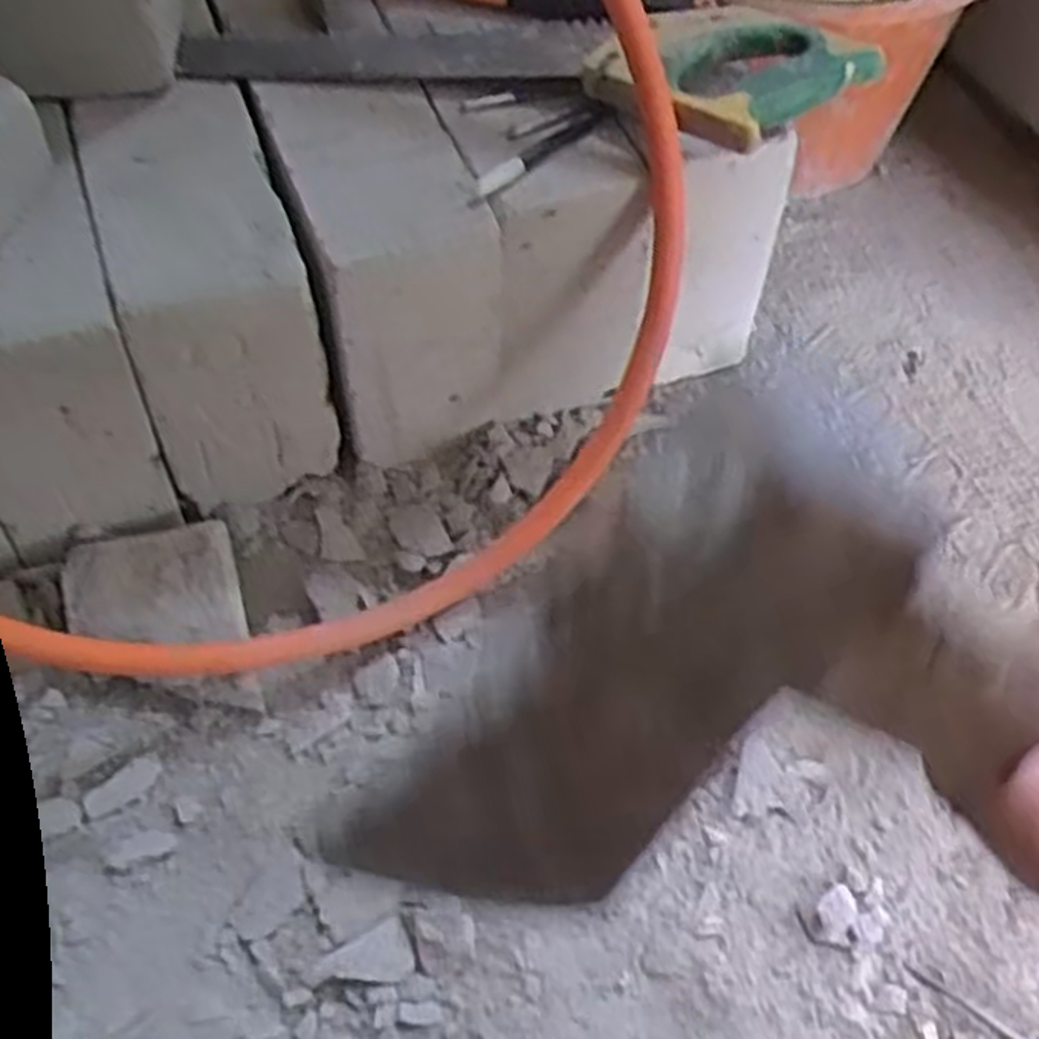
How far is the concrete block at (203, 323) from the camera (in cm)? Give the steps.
Endpoints: (158, 96), (272, 497)
Actual span ≈ 26.7 cm
Span in the image = √((272 - 158)² + (497 - 96)²) = 417 px
Focal length ≈ 1080 px
Distance = focal length · actual span / span in the image = 1080 · 26.7 / 417 = 69.2 cm
